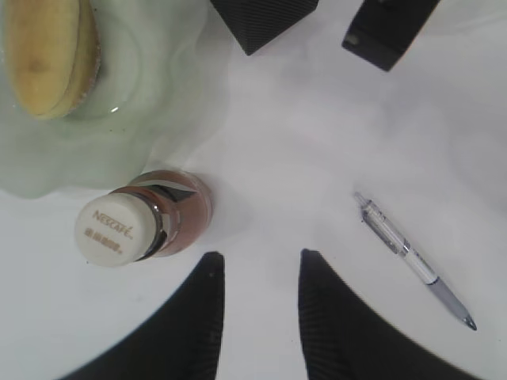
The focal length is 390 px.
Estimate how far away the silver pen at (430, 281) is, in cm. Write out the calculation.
True size ≈ 15.1 cm
Endpoints: (354, 195), (474, 330)
Apparent size = √((474 - 354)² + (330 - 195)²) = 181 px
Depth = focal length · true size / apparent size = 390 · 15.1 / 181 = 32.5 cm
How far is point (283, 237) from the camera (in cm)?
33.1
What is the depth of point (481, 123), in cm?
33.2
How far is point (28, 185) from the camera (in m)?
0.28
